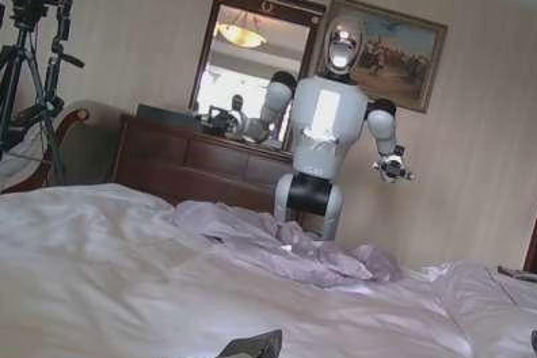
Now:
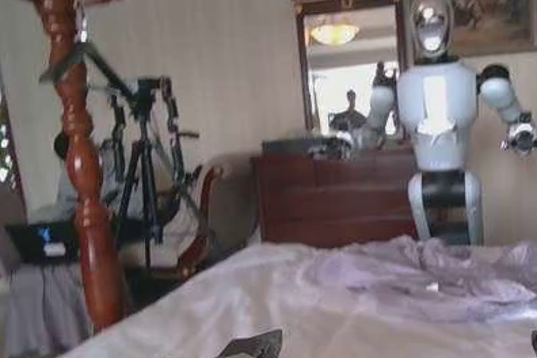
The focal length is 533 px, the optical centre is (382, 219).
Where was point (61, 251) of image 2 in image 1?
out of view
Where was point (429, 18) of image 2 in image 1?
[343, 38]
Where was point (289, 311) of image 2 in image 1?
[143, 234]
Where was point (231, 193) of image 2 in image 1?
[88, 143]
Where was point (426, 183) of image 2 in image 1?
[295, 184]
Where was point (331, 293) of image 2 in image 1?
[188, 235]
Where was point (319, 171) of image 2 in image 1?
[191, 149]
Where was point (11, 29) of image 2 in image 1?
out of view
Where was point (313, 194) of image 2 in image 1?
[176, 171]
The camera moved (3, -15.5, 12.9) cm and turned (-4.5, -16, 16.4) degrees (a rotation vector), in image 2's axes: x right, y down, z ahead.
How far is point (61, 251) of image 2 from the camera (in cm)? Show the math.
Match in image 1: out of view, so can't triangulate
Estimated depth ≈ 265.4 cm
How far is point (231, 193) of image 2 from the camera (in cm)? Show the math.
Match in image 1: (88, 143)
Lens distortion: small
With the camera's turn undone = (88, 143) rotated by (4.5, 16, -16.4) degrees = (243, 169)
Parallax in y = 169 − 193 = -24 px
Pixels from centre = 169 − 219 = -50 px
Depth = (focal length × move down − pixels from centre × move ahead) / parallax = (533 × (-15.5) − (-50) × 12.9) / (-24) = (-8261.5 − (-645)) / (-24) = -7616.5 / (-24) = 317.4 cm
